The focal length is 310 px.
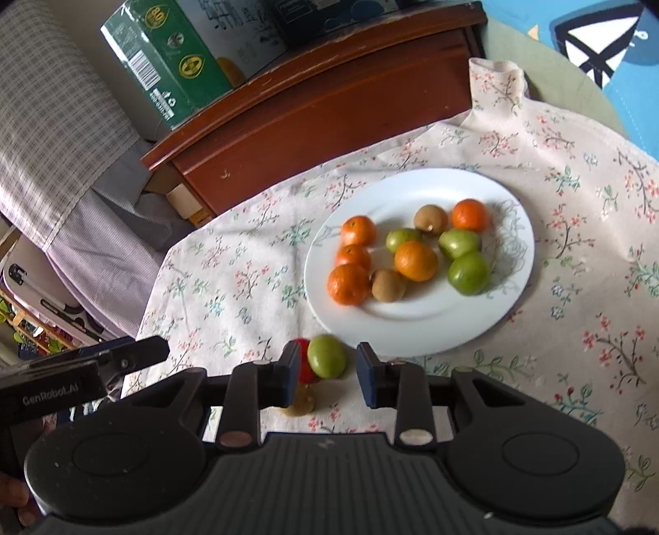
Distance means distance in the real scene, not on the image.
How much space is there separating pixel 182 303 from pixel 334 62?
1.168 feet

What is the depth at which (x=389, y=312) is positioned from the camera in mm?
231

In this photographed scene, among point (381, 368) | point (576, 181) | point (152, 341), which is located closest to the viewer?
point (381, 368)

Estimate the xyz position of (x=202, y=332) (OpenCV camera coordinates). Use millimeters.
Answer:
(-140, 63, 326)

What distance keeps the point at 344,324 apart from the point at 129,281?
1.925 ft

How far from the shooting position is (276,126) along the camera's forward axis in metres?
0.352

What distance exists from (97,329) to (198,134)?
0.738 m

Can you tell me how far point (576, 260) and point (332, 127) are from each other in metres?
0.313

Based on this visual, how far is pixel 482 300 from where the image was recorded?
0.194 meters

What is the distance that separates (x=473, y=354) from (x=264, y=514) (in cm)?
18.3

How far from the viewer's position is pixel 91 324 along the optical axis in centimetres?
71.0

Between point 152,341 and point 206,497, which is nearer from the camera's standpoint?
point 206,497

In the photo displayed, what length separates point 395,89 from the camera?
316 millimetres

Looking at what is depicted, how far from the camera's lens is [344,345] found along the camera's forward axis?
9.07 inches

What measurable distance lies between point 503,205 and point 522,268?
0.231 ft

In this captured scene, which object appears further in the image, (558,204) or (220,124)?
(220,124)

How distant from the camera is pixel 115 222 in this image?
511 mm

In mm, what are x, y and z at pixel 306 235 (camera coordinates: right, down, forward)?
(-21, -46, 341)

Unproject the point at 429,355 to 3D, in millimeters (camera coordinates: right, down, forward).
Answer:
(71, 54, 197)

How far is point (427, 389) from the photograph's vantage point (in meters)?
0.078

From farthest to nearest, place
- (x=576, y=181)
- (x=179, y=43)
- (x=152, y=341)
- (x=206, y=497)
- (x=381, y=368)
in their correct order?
(x=179, y=43) > (x=576, y=181) > (x=152, y=341) > (x=381, y=368) > (x=206, y=497)

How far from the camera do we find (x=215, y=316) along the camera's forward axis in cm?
33.2

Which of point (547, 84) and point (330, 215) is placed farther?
point (330, 215)
